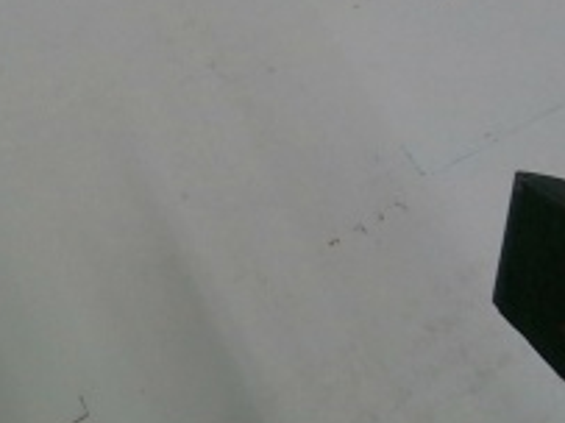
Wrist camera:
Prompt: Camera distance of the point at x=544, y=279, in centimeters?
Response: 9.7 cm

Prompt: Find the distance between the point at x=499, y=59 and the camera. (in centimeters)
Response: 26.6 cm

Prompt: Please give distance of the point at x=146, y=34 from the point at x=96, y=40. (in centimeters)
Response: 2.1 cm

